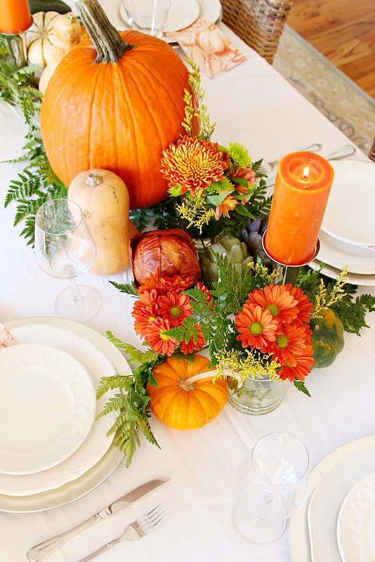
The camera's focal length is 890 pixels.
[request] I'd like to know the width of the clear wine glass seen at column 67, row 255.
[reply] 0.08 metres
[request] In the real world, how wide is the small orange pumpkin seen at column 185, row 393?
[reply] 0.10 metres
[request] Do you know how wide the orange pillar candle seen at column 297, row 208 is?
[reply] 0.06 metres
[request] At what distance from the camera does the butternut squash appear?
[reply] 1.30 metres
